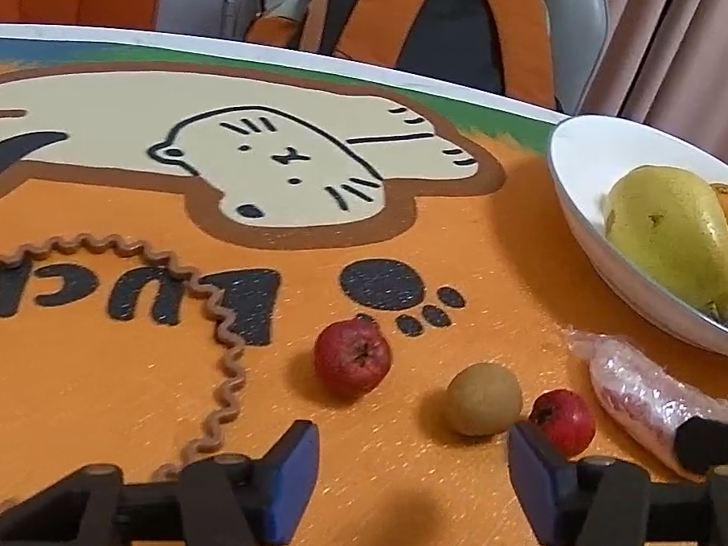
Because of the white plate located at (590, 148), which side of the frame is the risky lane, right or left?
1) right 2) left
1
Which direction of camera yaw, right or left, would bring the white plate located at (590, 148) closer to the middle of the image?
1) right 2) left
1
